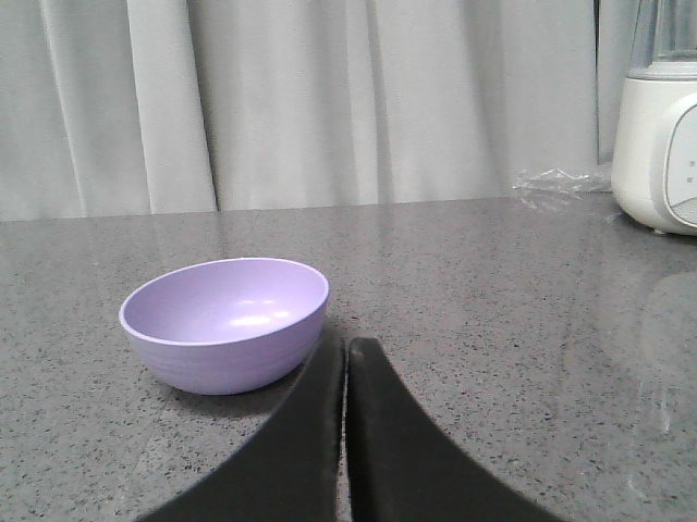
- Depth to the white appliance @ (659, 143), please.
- ~547 mm
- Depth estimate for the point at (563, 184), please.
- ~789 mm
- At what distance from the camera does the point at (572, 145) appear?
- ~786 mm
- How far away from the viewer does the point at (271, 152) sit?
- ~778 mm
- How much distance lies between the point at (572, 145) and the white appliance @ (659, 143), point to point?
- ~243 mm
